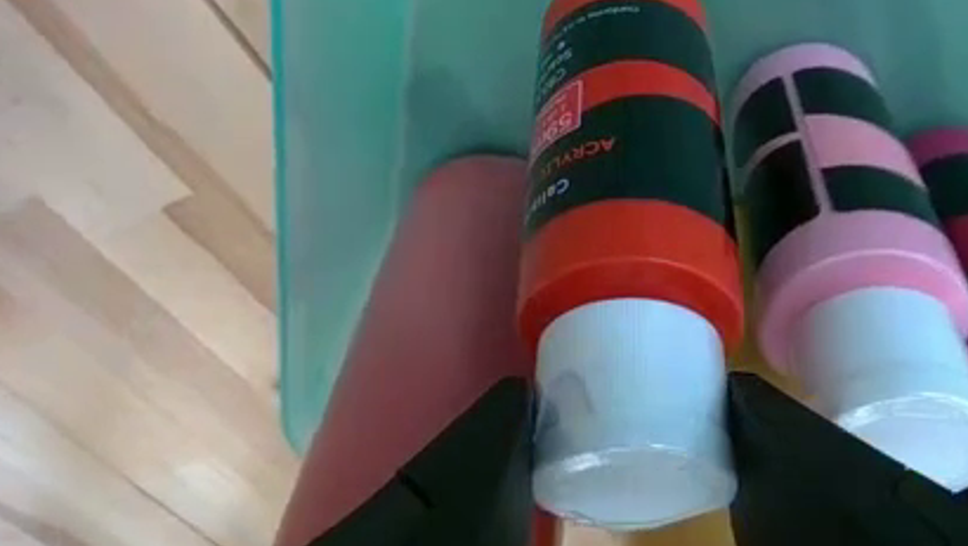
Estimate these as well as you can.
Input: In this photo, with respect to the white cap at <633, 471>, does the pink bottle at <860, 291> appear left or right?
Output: right
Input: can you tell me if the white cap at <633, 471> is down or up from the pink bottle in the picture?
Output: down
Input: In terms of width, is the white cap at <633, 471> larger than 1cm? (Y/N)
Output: Y
